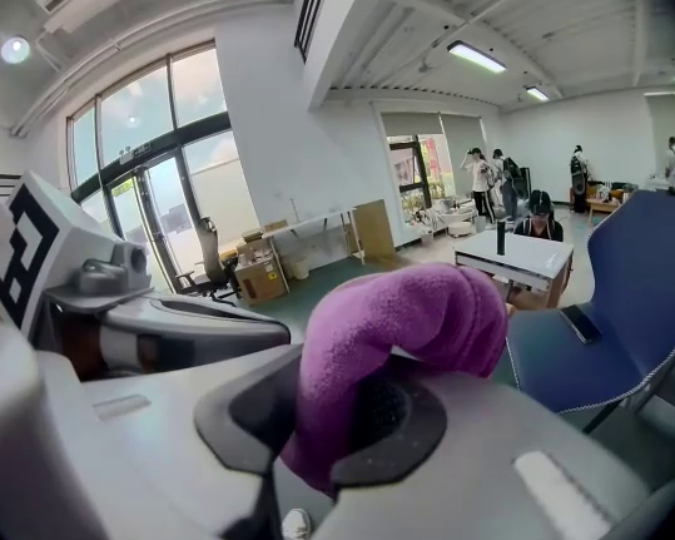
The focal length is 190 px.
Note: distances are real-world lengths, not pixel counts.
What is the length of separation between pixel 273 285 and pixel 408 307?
220.9cm

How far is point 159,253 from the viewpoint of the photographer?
2396mm

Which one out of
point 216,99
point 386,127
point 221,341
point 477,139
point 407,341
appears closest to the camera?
point 407,341

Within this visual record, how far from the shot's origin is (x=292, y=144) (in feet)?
7.799

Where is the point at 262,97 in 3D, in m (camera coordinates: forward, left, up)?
(2.027, 1.083, 2.538)

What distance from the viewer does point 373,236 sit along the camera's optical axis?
3048mm

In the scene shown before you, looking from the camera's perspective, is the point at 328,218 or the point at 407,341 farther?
the point at 328,218

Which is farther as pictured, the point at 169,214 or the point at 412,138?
the point at 412,138

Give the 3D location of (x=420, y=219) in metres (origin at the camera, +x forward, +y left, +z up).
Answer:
(3.427, -1.597, 0.944)

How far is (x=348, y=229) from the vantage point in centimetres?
274.9

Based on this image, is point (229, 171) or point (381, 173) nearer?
point (229, 171)

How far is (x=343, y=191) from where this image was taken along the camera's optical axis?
277.2 centimetres

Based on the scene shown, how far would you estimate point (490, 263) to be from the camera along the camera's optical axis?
87.0cm

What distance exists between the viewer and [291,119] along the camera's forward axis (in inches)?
89.04

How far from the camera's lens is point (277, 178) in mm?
2450

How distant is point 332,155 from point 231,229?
1965 millimetres

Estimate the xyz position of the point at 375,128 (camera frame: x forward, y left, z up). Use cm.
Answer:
(266.8, -65.9, 235.0)

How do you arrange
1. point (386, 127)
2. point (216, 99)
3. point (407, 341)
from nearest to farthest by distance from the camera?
1. point (407, 341)
2. point (216, 99)
3. point (386, 127)

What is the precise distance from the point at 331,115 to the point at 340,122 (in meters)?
0.169

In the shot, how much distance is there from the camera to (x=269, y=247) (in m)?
2.307

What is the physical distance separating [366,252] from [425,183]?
2.048 meters

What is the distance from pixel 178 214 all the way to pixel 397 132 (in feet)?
13.547

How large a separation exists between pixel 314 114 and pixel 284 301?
2736 mm
